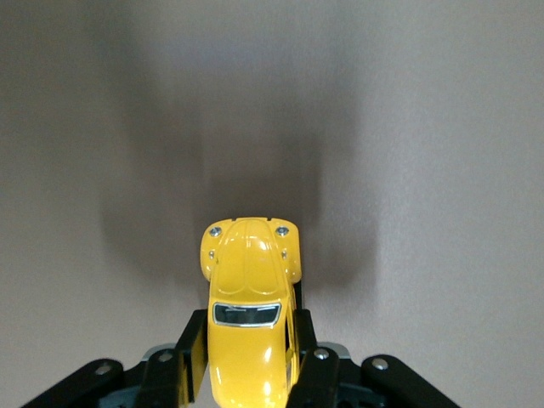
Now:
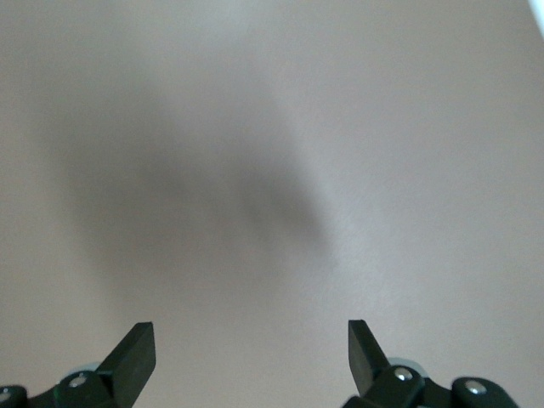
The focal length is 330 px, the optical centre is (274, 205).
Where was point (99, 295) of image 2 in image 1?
[75, 285]
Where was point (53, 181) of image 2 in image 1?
out of view
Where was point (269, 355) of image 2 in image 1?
out of view
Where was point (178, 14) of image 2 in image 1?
out of view
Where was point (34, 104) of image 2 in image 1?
out of view
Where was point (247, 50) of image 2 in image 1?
out of view
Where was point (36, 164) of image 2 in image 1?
out of view
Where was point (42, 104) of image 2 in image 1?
out of view
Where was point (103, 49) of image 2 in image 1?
out of view
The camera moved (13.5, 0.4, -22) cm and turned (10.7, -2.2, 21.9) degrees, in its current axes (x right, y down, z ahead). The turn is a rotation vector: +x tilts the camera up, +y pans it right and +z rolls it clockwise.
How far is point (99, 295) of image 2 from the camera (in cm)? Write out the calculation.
In image 1: (75, 285)
Lens distortion: small
Without the rotation = (75, 285) rotated by (-10.7, 2.2, -21.9) degrees = (134, 423)
Parallax in y = 423 - 295 = 128 px
Pixels from centre = 423 - 205 = 218 px
Depth = (focal length * move down - pixels from centre * move ahead) / parallax = (330 * 0.4 - 218 * (-22)) / 128 = (132 - (-4796)) / 128 = 4928 / 128 = 38.5 cm
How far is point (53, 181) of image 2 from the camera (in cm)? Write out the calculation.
In image 1: out of view, so can't triangulate
Depth by eye: about 38.9 cm
